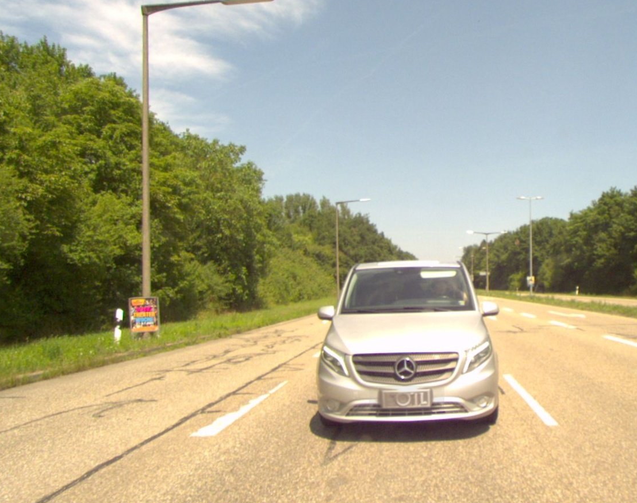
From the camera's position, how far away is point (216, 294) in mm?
30724

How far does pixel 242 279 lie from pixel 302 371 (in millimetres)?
23236

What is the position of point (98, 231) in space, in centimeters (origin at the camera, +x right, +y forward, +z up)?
(-625, 1742, 51)

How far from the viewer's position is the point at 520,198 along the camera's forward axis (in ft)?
140

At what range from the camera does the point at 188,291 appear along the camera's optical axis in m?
26.7

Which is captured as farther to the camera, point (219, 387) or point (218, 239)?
point (218, 239)

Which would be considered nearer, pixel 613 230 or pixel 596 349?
pixel 596 349

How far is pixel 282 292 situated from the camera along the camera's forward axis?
4532 cm

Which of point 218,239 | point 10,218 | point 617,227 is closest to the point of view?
point 10,218

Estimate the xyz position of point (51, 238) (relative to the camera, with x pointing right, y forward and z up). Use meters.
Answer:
(-7.33, 16.99, 0.29)

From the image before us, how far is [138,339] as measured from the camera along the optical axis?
14614 mm

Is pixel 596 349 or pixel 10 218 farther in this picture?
pixel 10 218

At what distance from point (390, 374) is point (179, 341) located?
11.3 m

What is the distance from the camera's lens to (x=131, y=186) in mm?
21663

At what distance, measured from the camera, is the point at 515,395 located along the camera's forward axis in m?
7.11

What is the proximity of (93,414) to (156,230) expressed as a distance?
16.4 m

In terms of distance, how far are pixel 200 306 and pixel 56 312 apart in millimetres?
9128

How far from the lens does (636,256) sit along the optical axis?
2157 inches

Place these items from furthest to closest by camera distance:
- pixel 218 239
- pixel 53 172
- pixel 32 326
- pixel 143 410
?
1. pixel 218 239
2. pixel 32 326
3. pixel 53 172
4. pixel 143 410

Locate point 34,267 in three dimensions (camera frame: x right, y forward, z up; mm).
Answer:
(-8143, 17771, -548)

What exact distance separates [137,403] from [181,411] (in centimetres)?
109

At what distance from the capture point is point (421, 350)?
16.0ft

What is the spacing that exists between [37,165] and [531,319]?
18.2 m
